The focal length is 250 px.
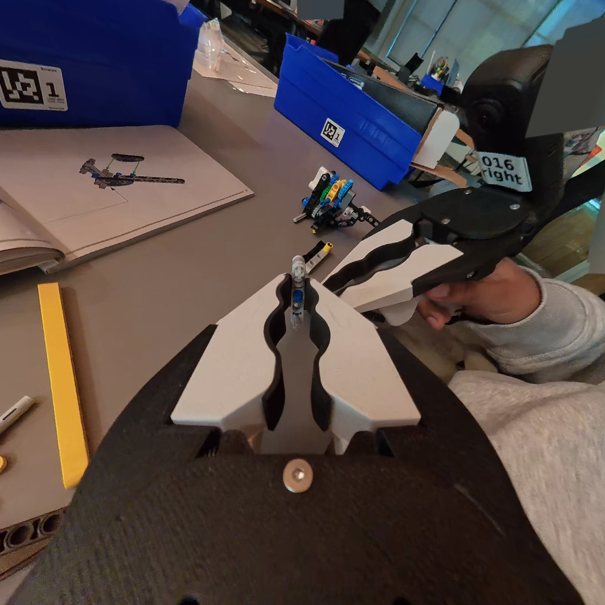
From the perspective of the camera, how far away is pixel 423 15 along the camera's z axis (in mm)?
4973

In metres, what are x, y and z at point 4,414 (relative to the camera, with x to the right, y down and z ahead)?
(-0.122, 0.046, 0.104)

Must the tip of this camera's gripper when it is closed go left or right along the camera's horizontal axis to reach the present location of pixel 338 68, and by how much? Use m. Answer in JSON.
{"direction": "right", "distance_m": 0.063}

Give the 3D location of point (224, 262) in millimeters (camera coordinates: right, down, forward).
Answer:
(-65, -33, 209)

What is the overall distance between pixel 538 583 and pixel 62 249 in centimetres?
22.9

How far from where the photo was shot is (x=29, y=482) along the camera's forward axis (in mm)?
100

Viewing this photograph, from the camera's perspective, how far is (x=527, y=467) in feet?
0.429

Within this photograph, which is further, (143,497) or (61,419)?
(61,419)

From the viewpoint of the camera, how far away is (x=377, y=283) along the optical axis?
178mm

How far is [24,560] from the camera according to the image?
0.283ft

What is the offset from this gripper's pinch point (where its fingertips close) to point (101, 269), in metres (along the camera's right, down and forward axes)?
(-0.128, -0.006, 0.009)

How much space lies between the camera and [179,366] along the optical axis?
7.8 centimetres

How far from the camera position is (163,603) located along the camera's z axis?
3.6 centimetres

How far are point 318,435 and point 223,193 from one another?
0.235 m

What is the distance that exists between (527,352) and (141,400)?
0.322 m

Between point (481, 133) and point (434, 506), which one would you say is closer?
point (434, 506)

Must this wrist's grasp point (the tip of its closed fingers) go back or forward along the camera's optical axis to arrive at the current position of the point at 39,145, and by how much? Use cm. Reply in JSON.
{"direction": "forward", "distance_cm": 4.0}

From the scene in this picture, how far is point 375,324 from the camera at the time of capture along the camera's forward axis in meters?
0.246

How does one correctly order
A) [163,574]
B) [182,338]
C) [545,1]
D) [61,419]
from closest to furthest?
[163,574], [61,419], [182,338], [545,1]

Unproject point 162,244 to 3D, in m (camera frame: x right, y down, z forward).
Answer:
(-0.107, -0.045, 0.194)

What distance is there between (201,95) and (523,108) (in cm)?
41.9

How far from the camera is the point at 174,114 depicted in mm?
282

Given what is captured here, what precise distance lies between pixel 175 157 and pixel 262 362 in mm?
271

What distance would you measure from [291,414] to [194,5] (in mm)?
5398

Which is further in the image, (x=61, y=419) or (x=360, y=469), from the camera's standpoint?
(x=61, y=419)

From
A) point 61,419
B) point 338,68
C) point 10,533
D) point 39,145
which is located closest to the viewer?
point 10,533

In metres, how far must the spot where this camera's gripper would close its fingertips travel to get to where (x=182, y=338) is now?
0.084
